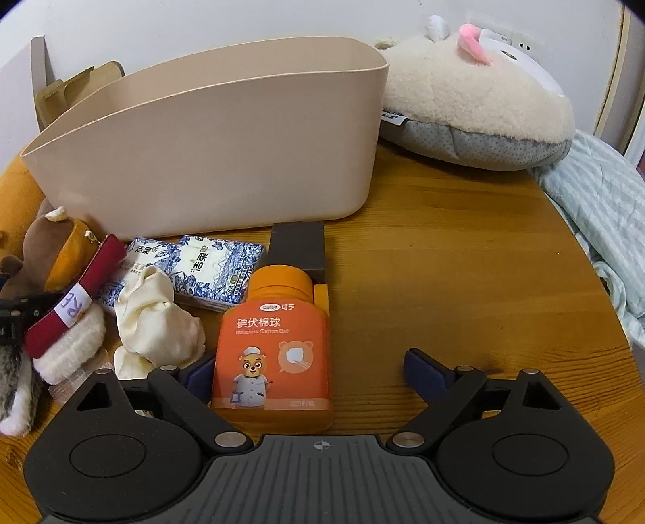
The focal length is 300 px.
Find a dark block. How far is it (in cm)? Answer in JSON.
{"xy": [298, 246], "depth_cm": 16.8}
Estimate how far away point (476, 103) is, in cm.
18.7
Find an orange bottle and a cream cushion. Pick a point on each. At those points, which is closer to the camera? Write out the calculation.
Orange bottle: at (274, 351), depth ≈ 11.6 cm
Cream cushion: at (476, 97), depth ≈ 18.4 cm
Comparison: 11.6 < 18.4
Closer: orange bottle
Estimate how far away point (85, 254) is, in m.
0.16
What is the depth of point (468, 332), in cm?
16.7
